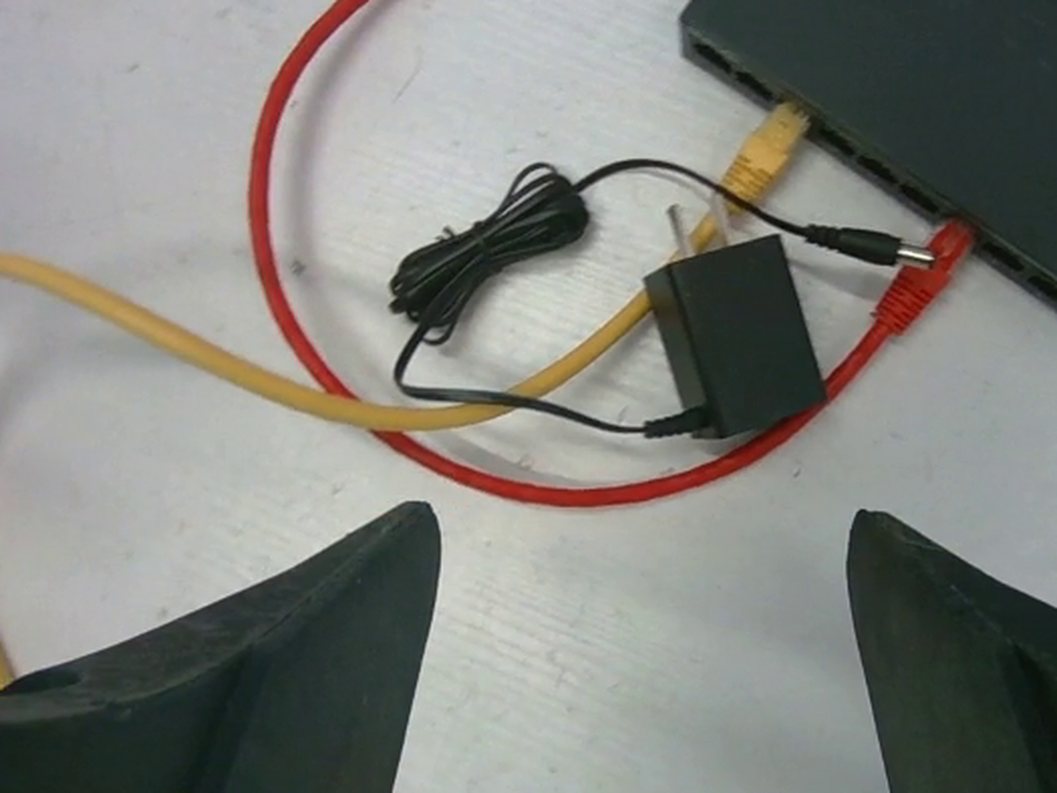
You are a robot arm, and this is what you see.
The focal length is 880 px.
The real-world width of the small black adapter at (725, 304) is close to 0.038 m.
